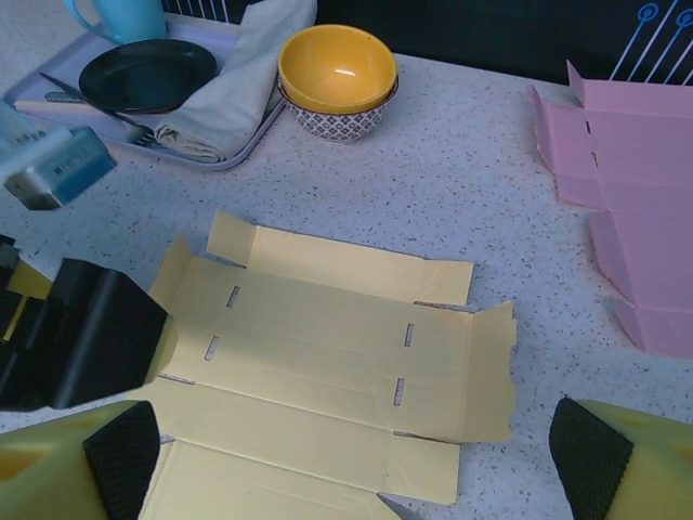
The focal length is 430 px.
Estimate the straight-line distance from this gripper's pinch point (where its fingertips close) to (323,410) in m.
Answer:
0.216

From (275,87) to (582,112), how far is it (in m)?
0.336

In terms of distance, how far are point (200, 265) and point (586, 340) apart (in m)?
0.318

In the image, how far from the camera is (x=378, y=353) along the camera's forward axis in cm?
32.0

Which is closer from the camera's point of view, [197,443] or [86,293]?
[86,293]

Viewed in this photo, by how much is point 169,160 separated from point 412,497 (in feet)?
1.243

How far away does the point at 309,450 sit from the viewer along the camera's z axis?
0.928ft

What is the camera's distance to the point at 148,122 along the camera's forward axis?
45.7 centimetres

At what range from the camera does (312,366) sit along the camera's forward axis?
315 millimetres

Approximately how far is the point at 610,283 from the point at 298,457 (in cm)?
28.7

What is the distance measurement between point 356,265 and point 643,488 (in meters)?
0.302

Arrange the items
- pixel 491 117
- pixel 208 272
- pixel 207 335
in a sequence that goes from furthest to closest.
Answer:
1. pixel 491 117
2. pixel 208 272
3. pixel 207 335

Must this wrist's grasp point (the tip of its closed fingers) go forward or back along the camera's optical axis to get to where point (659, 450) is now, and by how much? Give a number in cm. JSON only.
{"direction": "back", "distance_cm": 2.7}

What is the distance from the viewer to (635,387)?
0.305 m

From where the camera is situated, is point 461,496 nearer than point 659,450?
No

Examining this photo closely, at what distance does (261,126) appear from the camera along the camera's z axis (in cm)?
44.5

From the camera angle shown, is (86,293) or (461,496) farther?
(461,496)

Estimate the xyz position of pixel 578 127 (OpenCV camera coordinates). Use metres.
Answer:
(0.247, -0.147, 0.450)

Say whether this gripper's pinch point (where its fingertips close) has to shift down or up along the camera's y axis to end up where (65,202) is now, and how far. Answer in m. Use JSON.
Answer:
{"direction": "up", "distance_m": 0.066}

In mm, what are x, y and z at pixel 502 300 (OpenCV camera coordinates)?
(126, 30, 345)

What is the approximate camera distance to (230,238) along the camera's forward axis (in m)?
0.349

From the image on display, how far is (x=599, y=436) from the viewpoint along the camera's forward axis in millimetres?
76

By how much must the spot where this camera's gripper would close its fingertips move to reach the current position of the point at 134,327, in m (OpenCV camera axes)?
(-0.099, -0.006, 0.100)

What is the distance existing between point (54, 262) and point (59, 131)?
20.6cm

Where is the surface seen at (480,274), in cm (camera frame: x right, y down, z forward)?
(11.2, 0.9, 35.9)

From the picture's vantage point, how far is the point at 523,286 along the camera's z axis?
0.352 meters

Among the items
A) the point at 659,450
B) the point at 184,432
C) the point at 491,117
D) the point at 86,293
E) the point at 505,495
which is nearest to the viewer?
the point at 659,450
